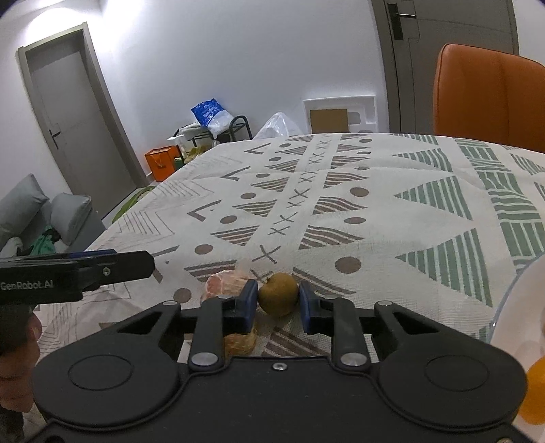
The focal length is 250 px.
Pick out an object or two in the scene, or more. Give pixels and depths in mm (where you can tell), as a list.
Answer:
- patterned tablecloth [375,204]: 223 mm
- orange fruit [536,392]
- peeled orange [225,285]: 172 mm
- small brown-green round fruit [278,294]: 134 mm
- white plate [511,300]

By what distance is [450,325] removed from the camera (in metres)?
0.120

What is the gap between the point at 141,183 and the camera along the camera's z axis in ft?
8.185

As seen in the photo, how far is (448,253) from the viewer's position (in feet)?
0.523

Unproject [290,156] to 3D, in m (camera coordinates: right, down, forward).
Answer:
(0.015, -0.098, 0.355)

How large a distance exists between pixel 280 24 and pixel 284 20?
0.121 feet

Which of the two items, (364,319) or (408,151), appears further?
(408,151)

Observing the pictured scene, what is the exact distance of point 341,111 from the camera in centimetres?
142.8

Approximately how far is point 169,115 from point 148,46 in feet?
2.344

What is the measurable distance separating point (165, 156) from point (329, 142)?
2.230m

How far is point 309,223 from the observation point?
0.732 feet

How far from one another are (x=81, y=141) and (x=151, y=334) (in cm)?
271.9

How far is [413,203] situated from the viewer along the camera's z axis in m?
0.211

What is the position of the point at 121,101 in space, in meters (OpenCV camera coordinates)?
(-1.640, -1.285, 2.037)

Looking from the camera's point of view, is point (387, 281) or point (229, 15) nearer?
point (387, 281)

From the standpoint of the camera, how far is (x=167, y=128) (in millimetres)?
2115

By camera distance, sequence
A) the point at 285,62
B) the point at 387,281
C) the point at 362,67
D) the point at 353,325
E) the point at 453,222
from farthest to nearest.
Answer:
1. the point at 285,62
2. the point at 362,67
3. the point at 453,222
4. the point at 387,281
5. the point at 353,325

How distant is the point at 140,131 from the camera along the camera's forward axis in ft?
7.479
